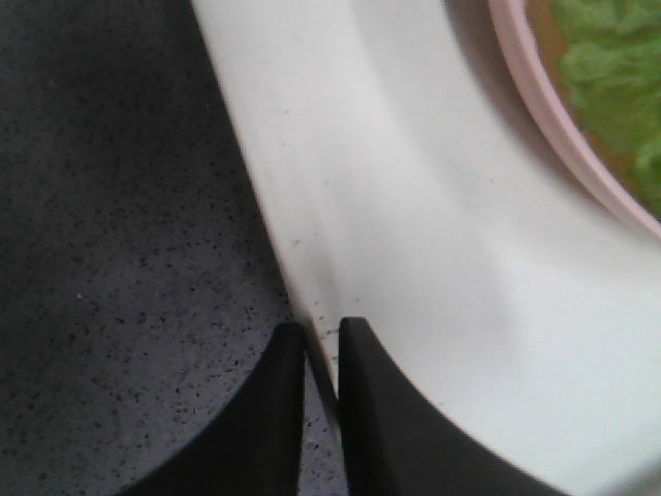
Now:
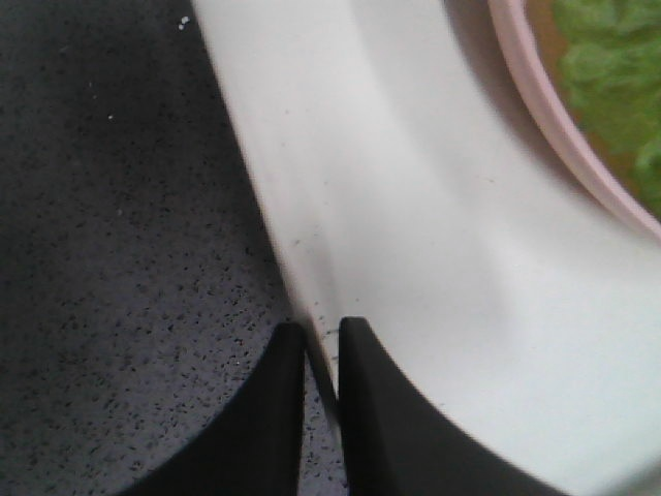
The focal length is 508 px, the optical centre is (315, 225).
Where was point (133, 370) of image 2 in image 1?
[74, 172]
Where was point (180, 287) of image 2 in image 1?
[120, 102]
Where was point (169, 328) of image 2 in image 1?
[109, 138]
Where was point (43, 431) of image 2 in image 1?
out of view
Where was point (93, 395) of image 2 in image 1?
[35, 190]
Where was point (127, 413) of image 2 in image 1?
[67, 209]
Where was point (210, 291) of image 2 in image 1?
[149, 108]
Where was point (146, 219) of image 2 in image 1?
[88, 39]
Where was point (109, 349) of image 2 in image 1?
[51, 151]
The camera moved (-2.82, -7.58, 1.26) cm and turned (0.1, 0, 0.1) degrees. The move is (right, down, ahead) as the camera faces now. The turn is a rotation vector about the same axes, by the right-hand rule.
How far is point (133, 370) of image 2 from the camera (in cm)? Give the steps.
Match in image 1: (74, 172)
Lens distortion: small
Corrected for the turn = (74, 172) rotated by (-0.1, 0, -0.1) degrees = (74, 173)
Parallax in y = 173 - 370 = -197 px
Pixels from centre = 173 - 225 = -52 px
Depth = (focal length · move down - pixels from centre · move ahead) / parallax = (508 · (-7.58) - (-52) · 1.26) / (-197) = (-3850.64 - (-65.52)) / (-197) = -3785.12 / (-197) = 19.2 cm
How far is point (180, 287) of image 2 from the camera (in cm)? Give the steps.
Match in image 1: (120, 102)
Lens distortion: small
Corrected for the turn = (120, 102) rotated by (-0.1, 0, -0.1) degrees = (120, 103)
Parallax in y = 103 - 287 = -184 px
Pixels from centre = 103 - 225 = -122 px
Depth = (focal length · move down - pixels from centre · move ahead) / parallax = (508 · (-7.58) - (-122) · 1.26) / (-184) = (-3850.64 - (-153.72)) / (-184) = -3696.92 / (-184) = 20.1 cm
